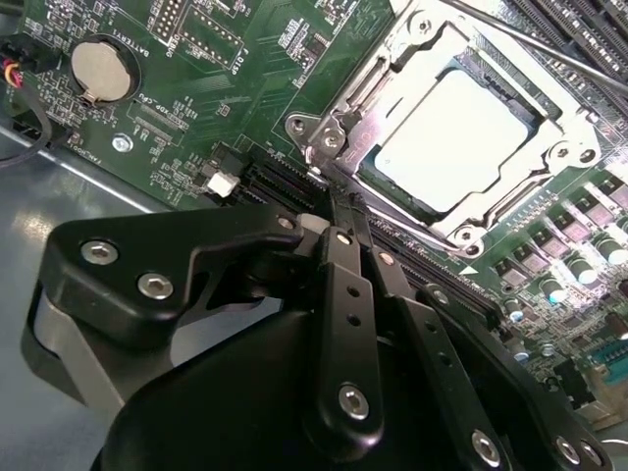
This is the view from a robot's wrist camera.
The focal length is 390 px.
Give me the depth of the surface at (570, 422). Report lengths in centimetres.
Around 8.4 centimeters.

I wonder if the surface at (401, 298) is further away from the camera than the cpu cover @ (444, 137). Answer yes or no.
No.

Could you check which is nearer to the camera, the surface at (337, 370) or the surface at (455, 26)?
The surface at (337, 370).

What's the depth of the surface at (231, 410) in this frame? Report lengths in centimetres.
Around 6.0 centimeters.

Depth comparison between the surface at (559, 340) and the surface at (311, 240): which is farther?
The surface at (559, 340).

